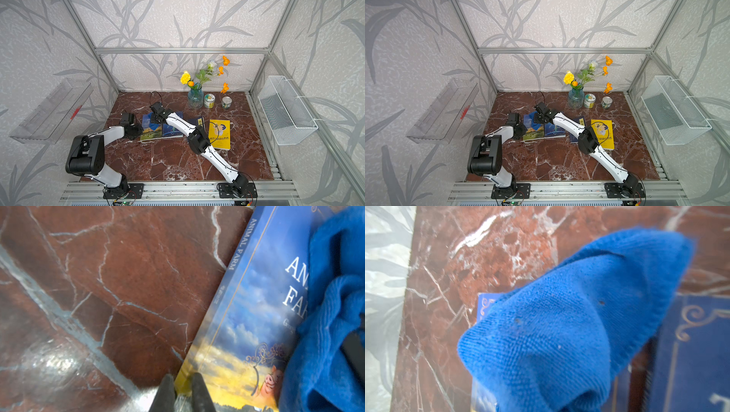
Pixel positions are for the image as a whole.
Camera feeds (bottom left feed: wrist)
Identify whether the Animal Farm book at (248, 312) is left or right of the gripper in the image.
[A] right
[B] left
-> A
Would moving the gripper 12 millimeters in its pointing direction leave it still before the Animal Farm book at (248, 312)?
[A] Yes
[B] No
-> A
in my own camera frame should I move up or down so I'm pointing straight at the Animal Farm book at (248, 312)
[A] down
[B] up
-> B
